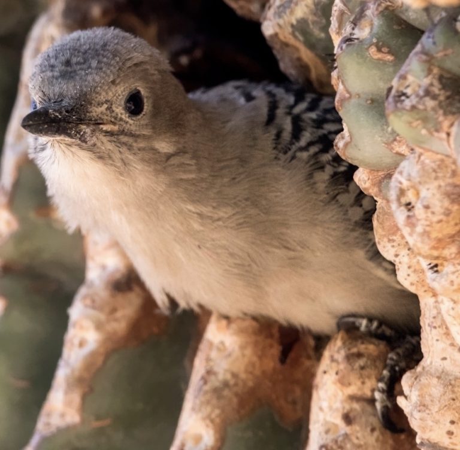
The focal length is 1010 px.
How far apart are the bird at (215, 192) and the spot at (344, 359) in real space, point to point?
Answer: My estimate is 4.3 centimetres.
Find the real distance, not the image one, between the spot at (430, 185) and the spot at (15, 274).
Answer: Best guess: 15.2 centimetres.
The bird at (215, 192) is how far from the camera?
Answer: Depth: 20.8 centimetres.
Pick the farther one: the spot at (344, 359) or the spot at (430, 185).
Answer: That would be the spot at (344, 359).
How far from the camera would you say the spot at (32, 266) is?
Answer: I'd say 26.9 centimetres.
